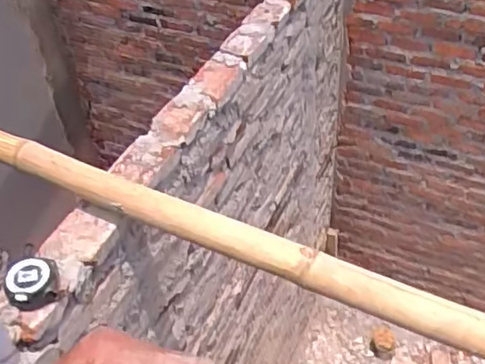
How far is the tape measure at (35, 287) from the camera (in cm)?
90.9
